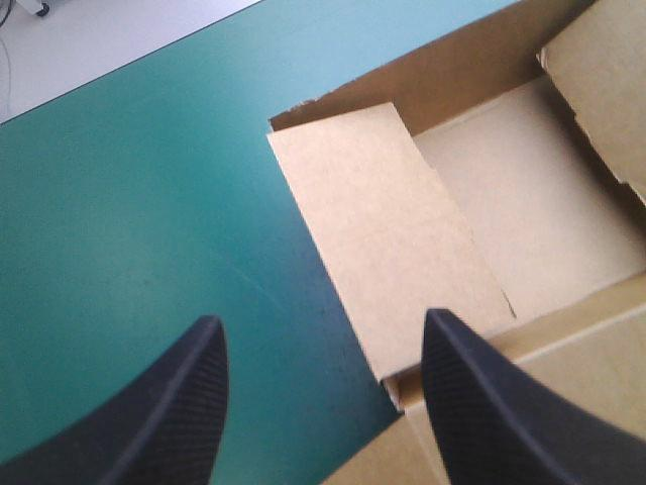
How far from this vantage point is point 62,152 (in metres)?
0.504

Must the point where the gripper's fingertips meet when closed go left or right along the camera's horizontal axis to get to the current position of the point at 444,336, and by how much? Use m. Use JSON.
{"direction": "right", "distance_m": 0.023}

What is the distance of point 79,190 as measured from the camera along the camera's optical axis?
0.485 metres

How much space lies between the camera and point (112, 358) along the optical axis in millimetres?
427

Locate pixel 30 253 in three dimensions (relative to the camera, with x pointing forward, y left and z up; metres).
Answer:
(0.475, 0.272, -0.033)

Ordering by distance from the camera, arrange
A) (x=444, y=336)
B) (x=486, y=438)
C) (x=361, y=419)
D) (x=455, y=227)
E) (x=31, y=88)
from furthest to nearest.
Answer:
(x=31, y=88)
(x=361, y=419)
(x=455, y=227)
(x=444, y=336)
(x=486, y=438)

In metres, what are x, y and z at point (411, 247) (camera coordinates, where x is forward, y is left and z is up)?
(0.259, -0.048, -0.015)

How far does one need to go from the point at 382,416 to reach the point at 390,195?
7.08 inches

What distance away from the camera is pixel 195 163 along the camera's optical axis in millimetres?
468

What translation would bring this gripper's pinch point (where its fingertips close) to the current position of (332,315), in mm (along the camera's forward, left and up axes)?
(275, -9, -46)

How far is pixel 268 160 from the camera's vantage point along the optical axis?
45.2 centimetres

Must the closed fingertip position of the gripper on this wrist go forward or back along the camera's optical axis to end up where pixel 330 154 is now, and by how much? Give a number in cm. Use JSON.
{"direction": "forward", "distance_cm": 16.0}

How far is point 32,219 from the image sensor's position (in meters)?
0.486

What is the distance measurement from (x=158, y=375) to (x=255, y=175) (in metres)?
0.367

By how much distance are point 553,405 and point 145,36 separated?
0.564 metres

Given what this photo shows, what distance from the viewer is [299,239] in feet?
1.379

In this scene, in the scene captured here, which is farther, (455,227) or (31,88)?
(31,88)

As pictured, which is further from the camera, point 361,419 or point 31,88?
point 31,88

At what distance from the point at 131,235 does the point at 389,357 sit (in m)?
0.312

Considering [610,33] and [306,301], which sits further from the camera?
[306,301]

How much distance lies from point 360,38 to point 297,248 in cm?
21.1

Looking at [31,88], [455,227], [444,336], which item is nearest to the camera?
[444,336]

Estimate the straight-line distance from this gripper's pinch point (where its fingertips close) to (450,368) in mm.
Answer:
33

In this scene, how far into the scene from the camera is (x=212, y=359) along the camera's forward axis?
4.11 inches

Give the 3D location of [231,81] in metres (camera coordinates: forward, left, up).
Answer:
(0.490, 0.086, 0.134)

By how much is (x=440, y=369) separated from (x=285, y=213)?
0.334 meters

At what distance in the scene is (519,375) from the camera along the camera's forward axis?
0.086m
